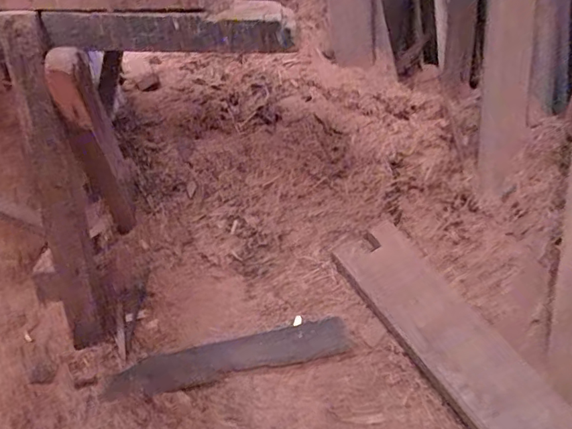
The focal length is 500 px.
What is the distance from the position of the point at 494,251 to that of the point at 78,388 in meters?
0.887

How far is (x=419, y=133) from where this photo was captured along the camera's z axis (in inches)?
44.34

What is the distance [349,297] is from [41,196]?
0.638m

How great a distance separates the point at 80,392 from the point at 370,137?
2.594 ft

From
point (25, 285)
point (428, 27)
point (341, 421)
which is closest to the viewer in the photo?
point (341, 421)

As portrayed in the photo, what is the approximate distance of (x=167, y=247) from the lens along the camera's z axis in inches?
42.61

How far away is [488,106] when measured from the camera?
1339mm

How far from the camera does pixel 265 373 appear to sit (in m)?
0.973

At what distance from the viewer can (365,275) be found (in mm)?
1023

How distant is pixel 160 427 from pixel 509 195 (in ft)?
2.768

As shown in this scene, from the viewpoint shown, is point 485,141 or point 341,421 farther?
point 485,141

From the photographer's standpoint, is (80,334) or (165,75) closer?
(80,334)

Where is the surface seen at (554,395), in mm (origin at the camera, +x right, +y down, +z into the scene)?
(440, 298, 872)

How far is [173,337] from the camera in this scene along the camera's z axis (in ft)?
3.370

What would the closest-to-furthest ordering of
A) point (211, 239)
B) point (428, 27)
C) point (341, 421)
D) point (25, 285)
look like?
1. point (341, 421)
2. point (211, 239)
3. point (25, 285)
4. point (428, 27)

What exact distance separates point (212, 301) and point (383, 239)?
0.384 metres

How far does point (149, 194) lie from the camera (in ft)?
3.583

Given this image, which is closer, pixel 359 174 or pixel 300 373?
pixel 300 373

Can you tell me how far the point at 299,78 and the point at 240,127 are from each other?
18.4 centimetres

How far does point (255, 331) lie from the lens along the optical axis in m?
1.043

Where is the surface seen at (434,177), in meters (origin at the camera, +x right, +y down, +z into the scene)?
(0.317, -0.079, 1.125)

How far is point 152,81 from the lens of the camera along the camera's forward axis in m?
1.174

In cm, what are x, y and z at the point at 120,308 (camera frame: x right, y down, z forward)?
(-34.9, 19.8, 103.0)
